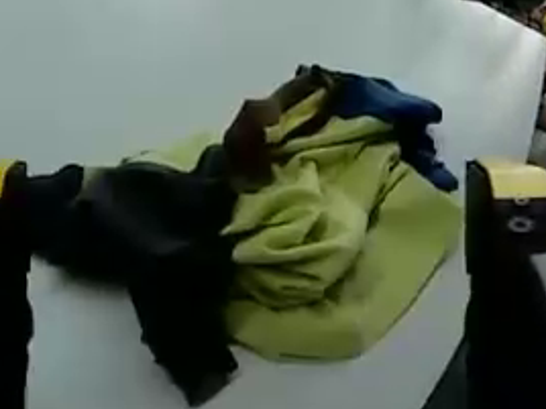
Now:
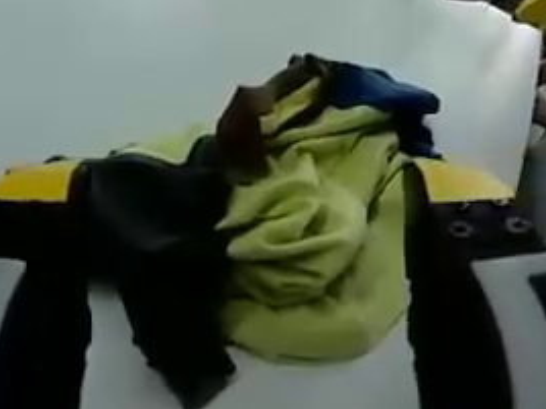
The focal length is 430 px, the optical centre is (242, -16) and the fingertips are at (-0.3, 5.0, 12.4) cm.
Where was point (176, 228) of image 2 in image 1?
[186, 234]
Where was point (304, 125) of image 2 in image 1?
[308, 134]
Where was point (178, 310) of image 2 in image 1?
[185, 310]
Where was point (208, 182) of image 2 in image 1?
[216, 190]
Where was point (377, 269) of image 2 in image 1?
[376, 273]
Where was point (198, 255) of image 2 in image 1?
[205, 259]
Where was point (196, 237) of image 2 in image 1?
[204, 242]
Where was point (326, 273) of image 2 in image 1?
[325, 277]
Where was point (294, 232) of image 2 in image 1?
[295, 239]
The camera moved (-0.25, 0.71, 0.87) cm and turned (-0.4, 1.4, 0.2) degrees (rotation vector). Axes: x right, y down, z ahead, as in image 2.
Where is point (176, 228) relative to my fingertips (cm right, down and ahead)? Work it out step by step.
In image 1: (186, 234)
Lens distortion: too large to triangulate
Depth by eye ≈ 16.7 cm
Right of the camera ≈ -2.9 cm
Down from the camera ≈ 10.8 cm
Offset = (right, down, depth) - fingertips = (-2.9, 10.8, 16.7) - (-0.3, 5.0, 12.4) = (-2.6, 5.8, 4.3) cm
Between the fingers? no
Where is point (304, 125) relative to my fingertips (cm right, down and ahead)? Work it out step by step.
In image 1: (308, 134)
Lens distortion: small
With the camera's turn undone = (308, 134) rotated by (0.4, -1.4, -0.2) degrees = (298, 130)
Parallax in x = 298 - 304 = -6 px, too small to triangulate
Depth by eye ≈ 27.6 cm
Right of the camera ≈ 4.1 cm
Down from the camera ≈ 9.4 cm
Offset = (right, down, depth) - fingertips = (4.1, 9.4, 27.6) - (-0.3, 5.0, 12.4) = (4.4, 4.4, 15.2) cm
Between the fingers? no
